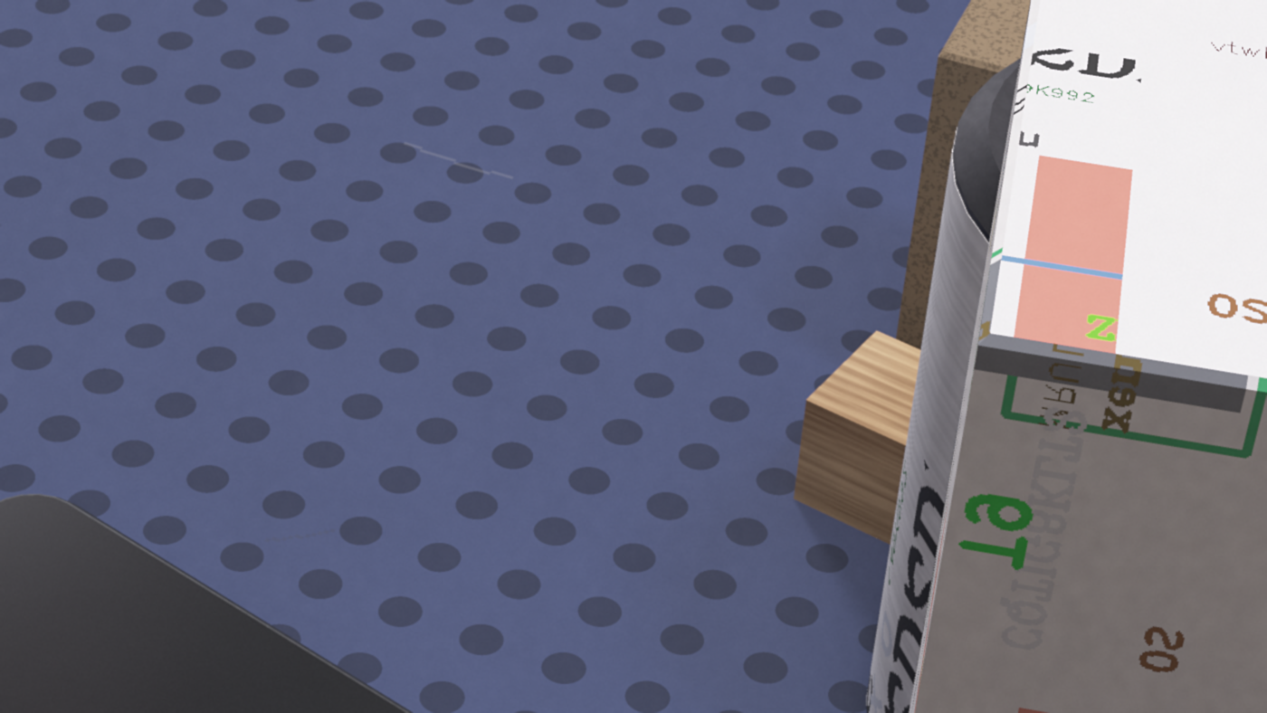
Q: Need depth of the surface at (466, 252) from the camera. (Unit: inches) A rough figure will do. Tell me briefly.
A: Looks like 21 in.
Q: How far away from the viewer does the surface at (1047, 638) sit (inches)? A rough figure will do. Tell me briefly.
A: Around 10 in.
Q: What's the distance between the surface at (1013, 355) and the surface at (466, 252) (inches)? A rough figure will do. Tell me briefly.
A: 12 in
